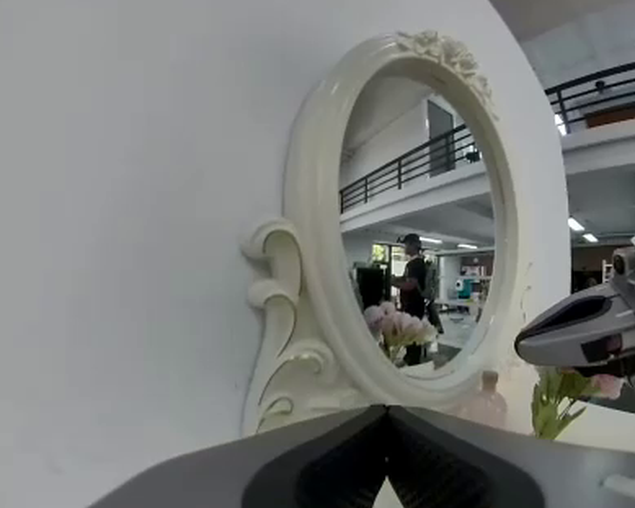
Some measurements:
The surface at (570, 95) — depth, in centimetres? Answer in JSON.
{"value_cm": 178}
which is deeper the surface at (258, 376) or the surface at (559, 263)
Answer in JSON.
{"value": "surface at (559, 263)"}
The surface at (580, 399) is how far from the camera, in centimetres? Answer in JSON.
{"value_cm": 18}
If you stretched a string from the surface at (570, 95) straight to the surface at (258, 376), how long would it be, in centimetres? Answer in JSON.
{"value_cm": 397}
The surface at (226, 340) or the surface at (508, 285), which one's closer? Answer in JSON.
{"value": "surface at (226, 340)"}
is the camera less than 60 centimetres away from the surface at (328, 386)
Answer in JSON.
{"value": true}
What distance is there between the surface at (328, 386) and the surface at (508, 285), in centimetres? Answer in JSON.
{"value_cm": 46}
